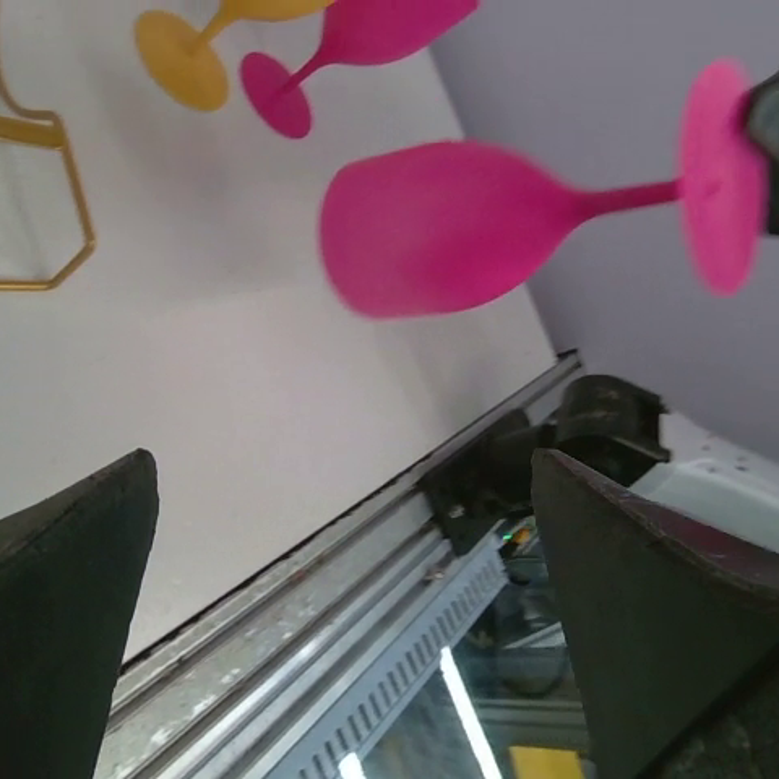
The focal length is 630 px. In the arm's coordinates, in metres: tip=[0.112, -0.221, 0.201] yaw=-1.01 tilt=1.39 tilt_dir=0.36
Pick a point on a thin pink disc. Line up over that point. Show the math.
Thin pink disc: pixel (279, 106)
Where the gripper would land: (17, 563)
Gap right in the picture ≈ 0.124 m
Gap up in the picture ≈ 0.373 m
Picture right, in the arm's axes = (cos(yaw), sin(yaw)) = (cos(-1.01), sin(-1.01)) = (0.532, -0.847)
Picture up, in the arm's axes = (-sin(yaw), cos(yaw)) = (0.847, 0.532)
Move = gap right × picture right + gap up × picture up = 0.124 × (0.532, -0.847) + 0.373 × (0.847, 0.532) = (0.382, 0.093) m
Target = tip + move = (0.112, -0.221) + (0.382, 0.093) = (0.494, -0.128) m
Distance to move = √(0.382² + 0.093²) = 0.393 m
Lined up before the move (within 0.02 m)? 0.393 ≥ 0.02, so no
